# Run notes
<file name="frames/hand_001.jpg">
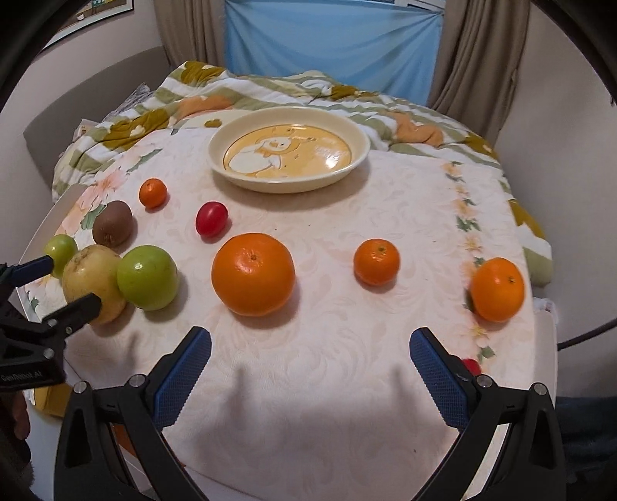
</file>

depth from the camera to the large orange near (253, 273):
14.2 centimeters.
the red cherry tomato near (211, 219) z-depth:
19.7 centimeters.
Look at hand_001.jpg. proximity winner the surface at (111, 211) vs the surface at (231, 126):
The surface at (111, 211).
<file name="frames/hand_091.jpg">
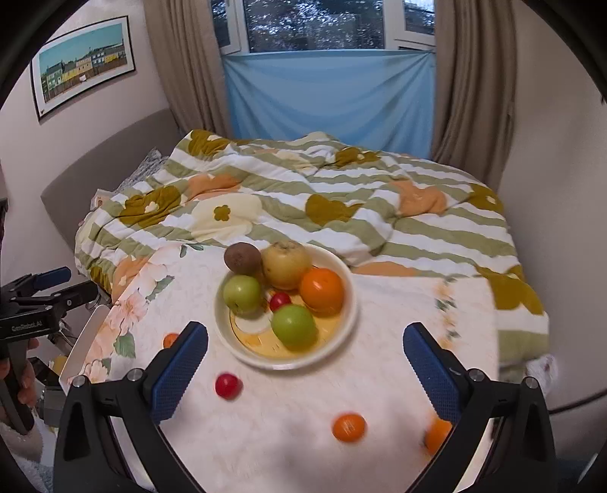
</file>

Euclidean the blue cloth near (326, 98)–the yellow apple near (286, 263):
131.0 centimeters.
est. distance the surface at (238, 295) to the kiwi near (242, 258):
5.0 centimeters.
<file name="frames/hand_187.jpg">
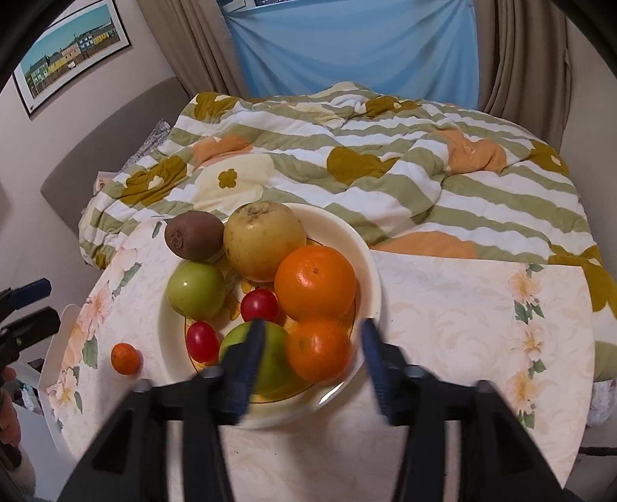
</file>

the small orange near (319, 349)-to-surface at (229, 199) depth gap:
52.6 centimeters.
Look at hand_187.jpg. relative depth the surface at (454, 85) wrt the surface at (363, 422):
72.5 centimeters.
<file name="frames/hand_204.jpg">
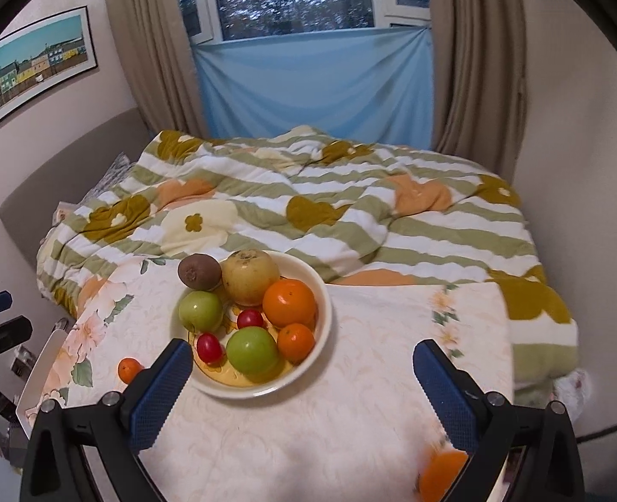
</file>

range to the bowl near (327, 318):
27.0 centimeters.
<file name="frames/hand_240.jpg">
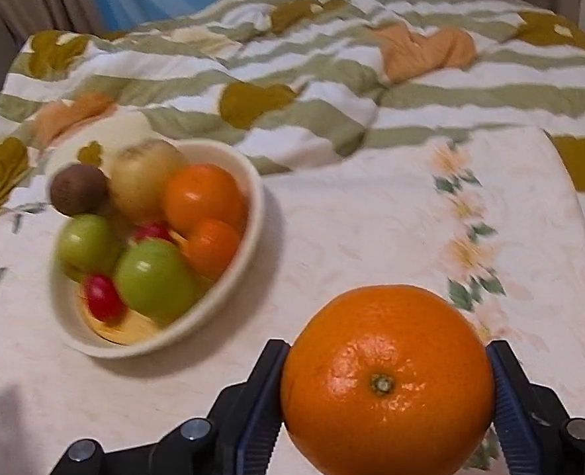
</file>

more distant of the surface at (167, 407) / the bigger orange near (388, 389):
The surface at (167, 407).
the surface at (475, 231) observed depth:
26.4 centimeters.
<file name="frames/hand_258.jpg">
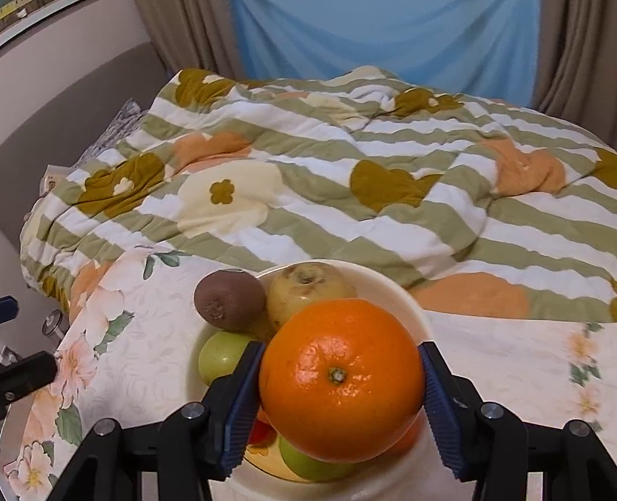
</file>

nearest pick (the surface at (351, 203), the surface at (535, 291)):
The surface at (535, 291).
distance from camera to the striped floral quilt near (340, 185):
64.3 centimeters.
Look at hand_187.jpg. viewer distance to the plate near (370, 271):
17.1 centimeters.
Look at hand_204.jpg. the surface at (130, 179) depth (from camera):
96.8 centimeters.
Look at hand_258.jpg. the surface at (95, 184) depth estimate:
83.6 centimeters.
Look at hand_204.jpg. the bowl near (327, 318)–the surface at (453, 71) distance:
124.3 centimeters.
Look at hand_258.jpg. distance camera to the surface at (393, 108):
88.0 centimeters.
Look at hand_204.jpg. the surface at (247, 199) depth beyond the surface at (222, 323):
51.9 centimeters.
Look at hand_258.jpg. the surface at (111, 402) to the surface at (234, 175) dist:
56.8 centimeters.
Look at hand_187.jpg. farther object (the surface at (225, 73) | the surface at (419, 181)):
The surface at (225, 73).
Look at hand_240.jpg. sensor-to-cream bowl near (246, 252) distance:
25.8 centimeters.
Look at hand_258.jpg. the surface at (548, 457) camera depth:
4.8 centimeters.
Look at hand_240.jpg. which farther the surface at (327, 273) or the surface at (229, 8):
The surface at (229, 8).
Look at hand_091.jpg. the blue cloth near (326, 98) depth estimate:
116.6 centimeters.
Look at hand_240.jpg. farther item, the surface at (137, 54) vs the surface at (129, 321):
The surface at (137, 54).
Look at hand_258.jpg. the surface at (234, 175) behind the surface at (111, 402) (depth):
46.2 centimeters.
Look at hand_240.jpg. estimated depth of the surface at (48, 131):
86.9 centimeters.
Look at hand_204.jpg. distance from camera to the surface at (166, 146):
100.4 centimeters.
